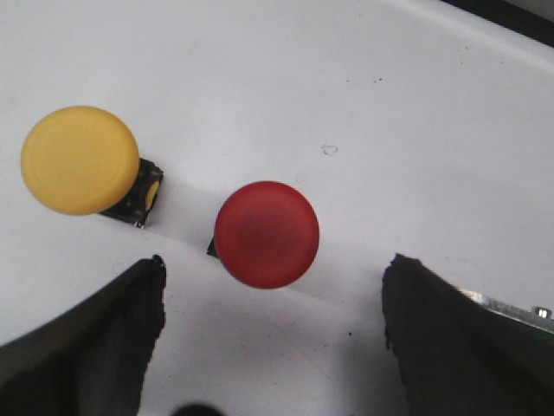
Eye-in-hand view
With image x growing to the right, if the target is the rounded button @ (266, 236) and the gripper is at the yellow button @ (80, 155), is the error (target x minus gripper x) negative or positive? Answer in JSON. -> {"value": "positive"}
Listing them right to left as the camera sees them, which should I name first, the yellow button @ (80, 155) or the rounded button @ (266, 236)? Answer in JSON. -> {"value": "the rounded button"}
